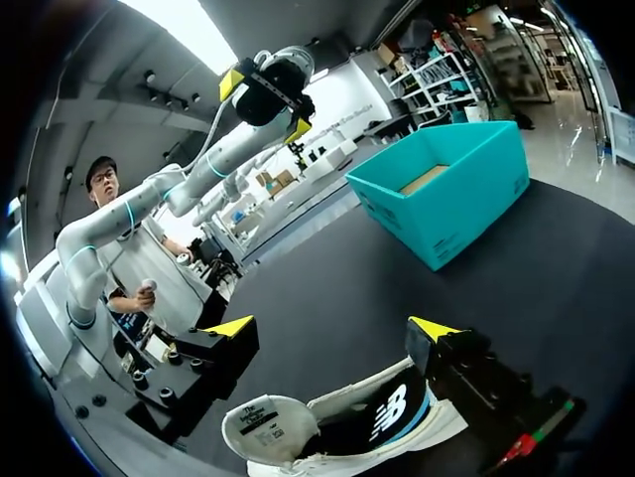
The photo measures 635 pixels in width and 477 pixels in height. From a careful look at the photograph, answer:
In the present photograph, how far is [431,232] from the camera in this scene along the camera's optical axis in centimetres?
27.1

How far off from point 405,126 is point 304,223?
8.864ft

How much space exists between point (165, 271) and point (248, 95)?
35.57 inches

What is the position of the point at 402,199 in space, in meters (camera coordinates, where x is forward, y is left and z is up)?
(0.253, -0.088, 0.058)

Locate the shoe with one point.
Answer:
(337, 436)

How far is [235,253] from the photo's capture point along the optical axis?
2.008 metres

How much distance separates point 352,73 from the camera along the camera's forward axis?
362.9cm

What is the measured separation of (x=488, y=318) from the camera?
192mm

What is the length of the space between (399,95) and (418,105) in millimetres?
488

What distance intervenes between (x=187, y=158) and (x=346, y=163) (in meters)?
4.460

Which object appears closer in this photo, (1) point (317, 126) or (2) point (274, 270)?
(2) point (274, 270)

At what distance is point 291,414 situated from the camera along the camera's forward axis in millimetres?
118

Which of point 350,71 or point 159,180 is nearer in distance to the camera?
point 159,180

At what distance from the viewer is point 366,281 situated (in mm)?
394

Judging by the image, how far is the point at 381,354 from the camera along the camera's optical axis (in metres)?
0.252

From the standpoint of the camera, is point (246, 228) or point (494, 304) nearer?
point (494, 304)

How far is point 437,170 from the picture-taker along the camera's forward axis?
0.564m

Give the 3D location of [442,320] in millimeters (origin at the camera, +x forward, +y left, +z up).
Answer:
(236, -144, -100)
